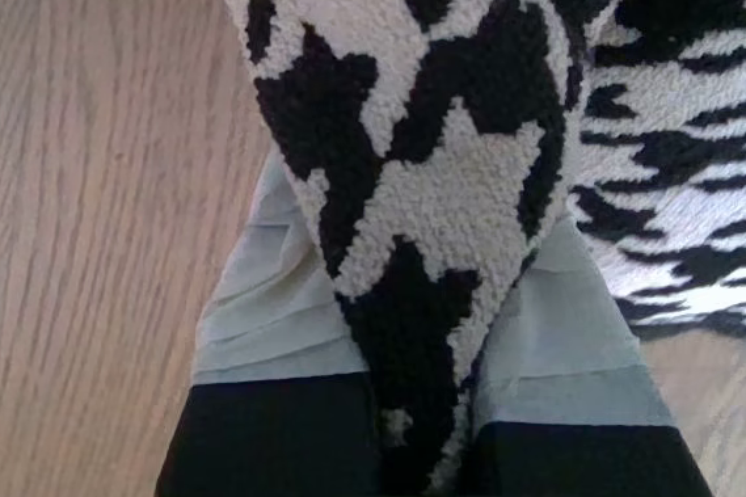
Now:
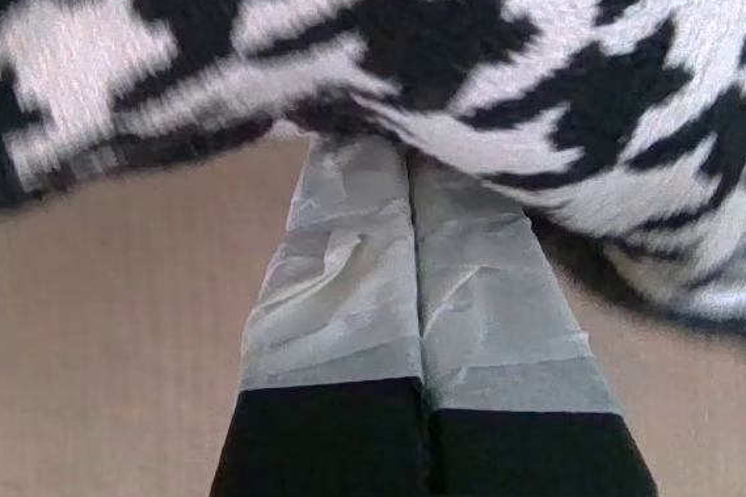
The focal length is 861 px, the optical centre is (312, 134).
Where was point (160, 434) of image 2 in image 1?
[235, 134]
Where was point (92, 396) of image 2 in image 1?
[187, 98]
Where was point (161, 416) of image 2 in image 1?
[238, 120]
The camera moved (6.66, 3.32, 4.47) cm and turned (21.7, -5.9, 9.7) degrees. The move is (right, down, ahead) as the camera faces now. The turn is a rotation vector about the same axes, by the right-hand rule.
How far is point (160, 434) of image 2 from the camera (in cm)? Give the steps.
Same point in image 1: (235, 134)
Lens distortion: small
Without the rotation = (235, 134) rotated by (-21.7, 5.9, -9.7) degrees = (352, 481)
Disparity in x = 352 − 160 = 192 px
Pixels from centre = 352 − 312 = 40 px
Depth = (focal length × move right − pixels from centre × move ahead) ÷ disparity = (861 × 6.66 − 40 × 4.47) ÷ 192 = (5734.26 − 178.8) ÷ 192 = 5555.46 ÷ 192 = 28.9 cm
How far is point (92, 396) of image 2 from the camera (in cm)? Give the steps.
Same point in image 1: (187, 98)
Lens distortion: small
Without the rotation = (187, 98) rotated by (-21.7, 5.9, -9.7) degrees = (297, 449)
Disparity in x = 297 − 92 = 205 px
Pixels from centre = 297 − 312 = -15 px
Depth = (focal length × move right − pixels from centre × move ahead) ÷ disparity = (861 × 6.66 − (-15) × 4.47) ÷ 205 = (5734.26 − (-67.05)) ÷ 205 = 5801.31 ÷ 205 = 28.3 cm
